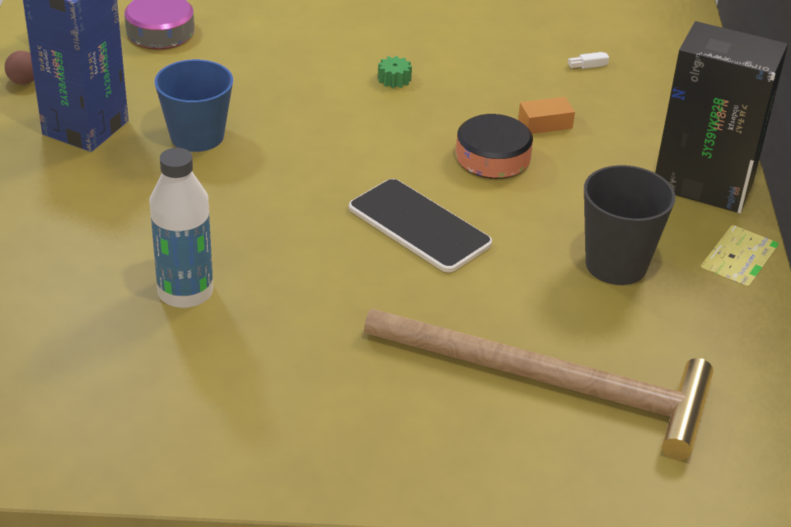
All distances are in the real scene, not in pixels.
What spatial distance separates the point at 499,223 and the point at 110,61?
1.516ft

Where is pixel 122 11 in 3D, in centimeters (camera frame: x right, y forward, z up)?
(-34.9, 183.6, 32.2)

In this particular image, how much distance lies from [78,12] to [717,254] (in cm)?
71.3

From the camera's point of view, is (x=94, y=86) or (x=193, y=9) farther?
(x=193, y=9)

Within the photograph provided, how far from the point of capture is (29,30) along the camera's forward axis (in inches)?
60.40

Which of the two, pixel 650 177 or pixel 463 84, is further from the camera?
pixel 463 84

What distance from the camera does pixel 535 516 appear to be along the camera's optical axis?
1226 millimetres

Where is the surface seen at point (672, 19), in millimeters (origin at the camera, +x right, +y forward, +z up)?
(363, 1878, 320)

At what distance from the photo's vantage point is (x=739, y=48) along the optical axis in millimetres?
1482

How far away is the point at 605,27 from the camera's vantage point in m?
1.855

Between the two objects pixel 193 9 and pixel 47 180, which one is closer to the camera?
pixel 47 180

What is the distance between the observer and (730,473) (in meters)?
1.272

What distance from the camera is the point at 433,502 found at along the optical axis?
123.3 centimetres

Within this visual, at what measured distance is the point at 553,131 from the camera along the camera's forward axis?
65.74 inches

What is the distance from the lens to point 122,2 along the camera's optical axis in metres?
1.855

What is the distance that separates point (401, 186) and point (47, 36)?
0.410 meters

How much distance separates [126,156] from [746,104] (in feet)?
2.207
